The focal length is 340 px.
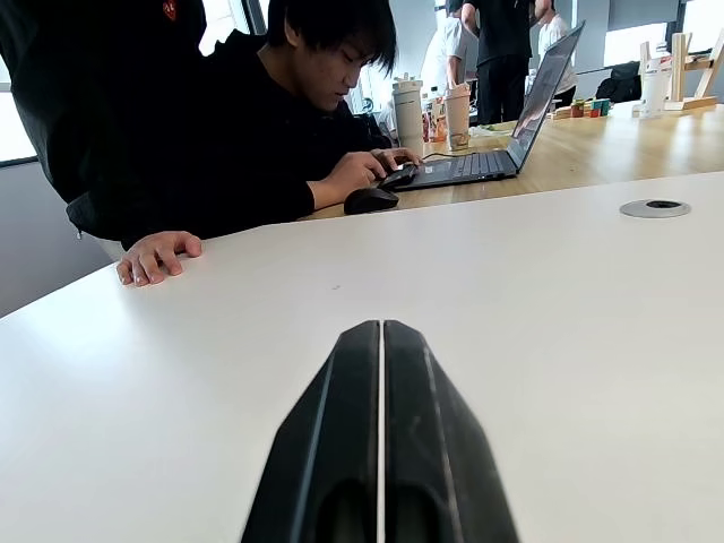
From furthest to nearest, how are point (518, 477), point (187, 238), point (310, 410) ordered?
point (187, 238), point (518, 477), point (310, 410)

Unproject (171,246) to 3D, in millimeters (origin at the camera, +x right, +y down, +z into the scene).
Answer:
(-290, -73, 499)

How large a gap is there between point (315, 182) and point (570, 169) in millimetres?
473

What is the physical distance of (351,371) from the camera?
7.1 cm

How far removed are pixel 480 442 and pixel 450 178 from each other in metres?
0.697

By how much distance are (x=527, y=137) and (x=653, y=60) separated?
0.906m

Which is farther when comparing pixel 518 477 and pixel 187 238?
pixel 187 238

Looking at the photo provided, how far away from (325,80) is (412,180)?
263 millimetres

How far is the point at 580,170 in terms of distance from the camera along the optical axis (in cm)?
58.0

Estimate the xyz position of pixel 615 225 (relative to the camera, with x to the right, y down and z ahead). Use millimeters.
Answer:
(231, -67, 324)

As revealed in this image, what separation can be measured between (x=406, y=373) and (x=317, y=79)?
77.5cm

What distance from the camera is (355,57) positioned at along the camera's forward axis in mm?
653

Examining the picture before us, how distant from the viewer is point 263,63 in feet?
2.277

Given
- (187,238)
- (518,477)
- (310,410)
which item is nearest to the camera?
(310,410)

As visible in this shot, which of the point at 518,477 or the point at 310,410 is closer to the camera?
the point at 310,410

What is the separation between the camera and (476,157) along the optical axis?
2.833 feet

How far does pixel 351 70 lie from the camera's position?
677 mm

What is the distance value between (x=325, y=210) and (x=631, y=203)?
0.485 m

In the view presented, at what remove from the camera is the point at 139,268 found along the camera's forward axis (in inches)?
18.46

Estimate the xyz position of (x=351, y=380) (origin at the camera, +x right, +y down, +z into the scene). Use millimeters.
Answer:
(-4, 17, 68)

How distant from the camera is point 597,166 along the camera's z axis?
1.908ft

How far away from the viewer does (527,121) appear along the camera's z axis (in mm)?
726
